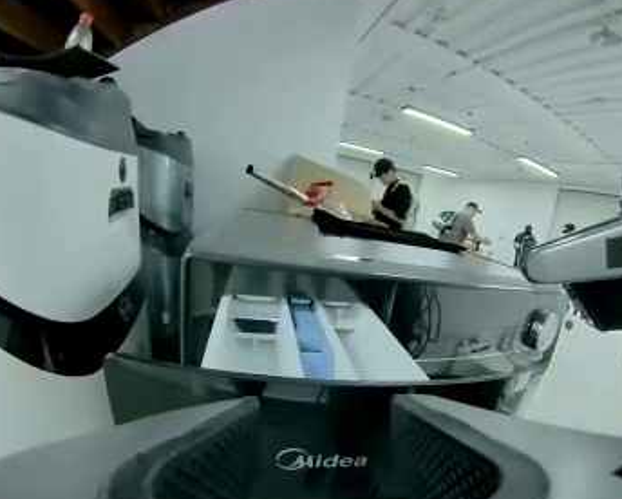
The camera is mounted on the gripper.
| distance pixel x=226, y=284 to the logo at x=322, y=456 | 0.18 meters |
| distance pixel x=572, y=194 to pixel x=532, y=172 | 0.96 meters |
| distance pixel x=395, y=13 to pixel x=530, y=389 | 2.60 meters |
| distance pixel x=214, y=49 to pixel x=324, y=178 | 0.96 meters |
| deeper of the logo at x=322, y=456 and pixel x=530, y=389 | pixel x=530, y=389 |
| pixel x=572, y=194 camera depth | 3.90 meters |
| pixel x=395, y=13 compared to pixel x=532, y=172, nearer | pixel x=395, y=13 |
